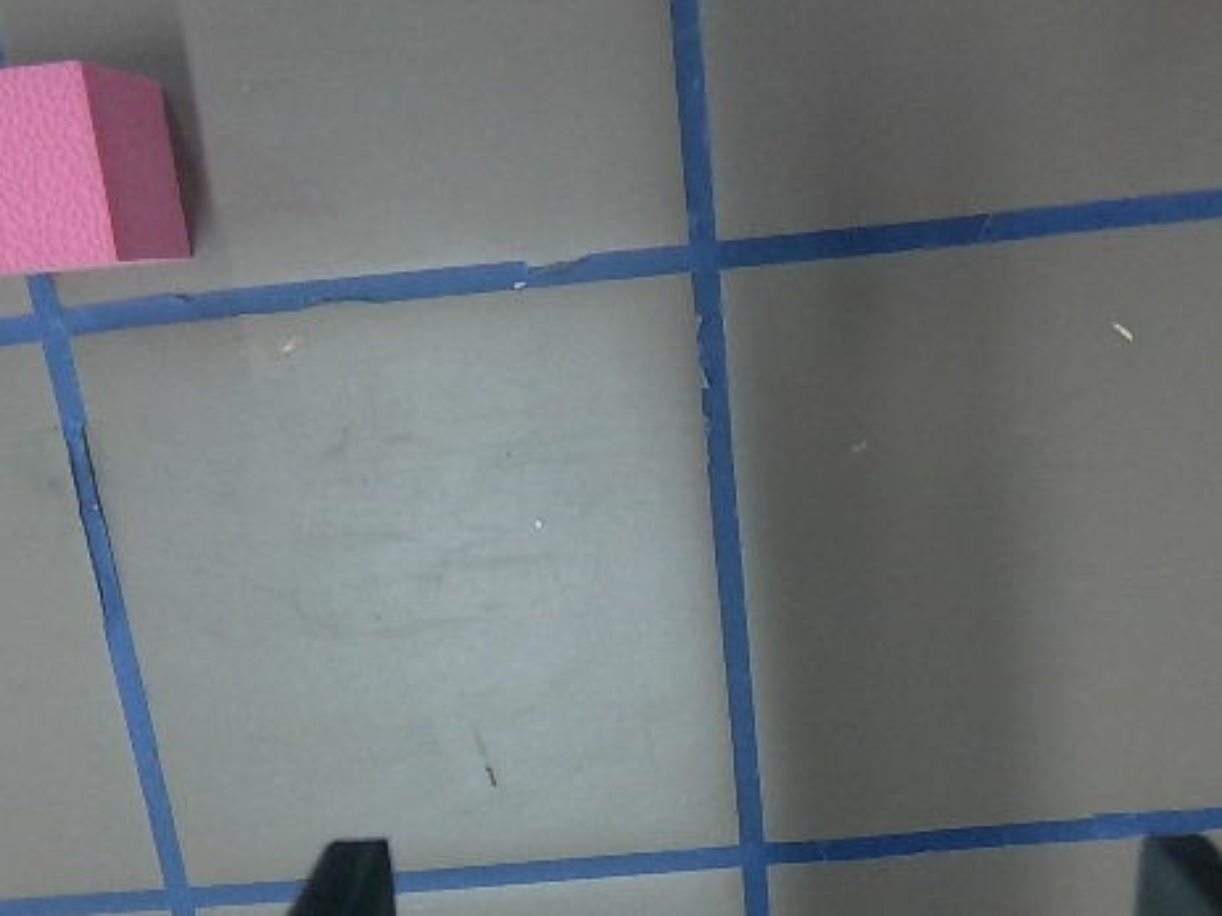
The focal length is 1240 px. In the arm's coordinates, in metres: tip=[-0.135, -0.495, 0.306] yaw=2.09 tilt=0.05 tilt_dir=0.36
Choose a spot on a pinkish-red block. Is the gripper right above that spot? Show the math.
Pinkish-red block: at (40, 162)
Spot straight below the gripper: (733, 448)
Gap right in the image ≈ -0.208 m
Gap up in the image ≈ 0.102 m
Image right, in the arm's axes = (cos(yaw), sin(yaw)) = (cos(2.09), sin(2.09)) = (-0.496, 0.868)
Image up, in the arm's axes = (-sin(yaw), cos(yaw)) = (-0.868, -0.496)
Move = gap right × image right + gap up × image up = -0.208 × (-0.496, 0.868) + 0.102 × (-0.868, -0.496) = (0.015, -0.231) m
Target = tip + move = (-0.135, -0.495) + (0.015, -0.231) = (-0.120, -0.726) m
Length of the move = √(0.015² + (-0.231)²) = 0.231 m
Lined up (within 0.02 m)? 0.231 ≥ 0.02, so no
